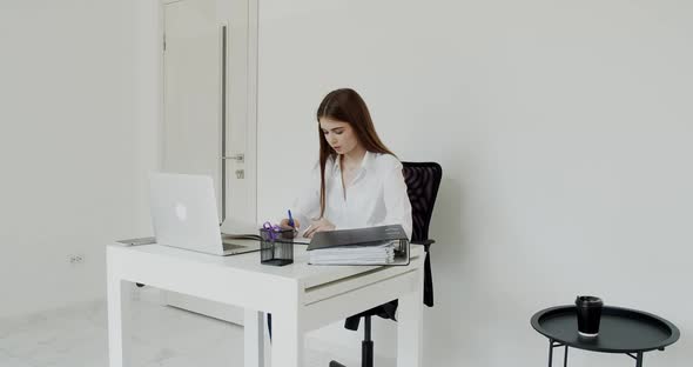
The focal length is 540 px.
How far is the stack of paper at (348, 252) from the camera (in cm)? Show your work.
Edges: (308, 261), (394, 252)
Physical size ≈ 23.6 cm
Size in the image = √((394 − 308)² + (261 − 252)²) = 86 px
Distance from the camera = focal length × physical size / size in the image = 540 × 23.6 / 86 = 148.2 cm
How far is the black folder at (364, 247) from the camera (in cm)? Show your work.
Edges: (308, 244), (409, 244)
Physical size ≈ 28.9 cm
Size in the image = 409 − 308 = 101 px
Distance from the camera = focal length × physical size / size in the image = 540 × 28.9 / 101 = 154.5 cm
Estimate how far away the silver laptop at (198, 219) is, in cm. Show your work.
Edges: (155, 240), (258, 240)
Physical size ≈ 30.5 cm
Size in the image = 258 − 155 = 103 px
Distance from the camera = focal length × physical size / size in the image = 540 × 30.5 / 103 = 159.9 cm
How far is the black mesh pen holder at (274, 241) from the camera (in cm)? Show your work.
Edges: (277, 225), (277, 265)
Physical size ≈ 11.0 cm
Size in the image = 265 − 225 = 40 px
Distance from the camera = focal length × physical size / size in the image = 540 × 11.0 / 40 = 148.5 cm
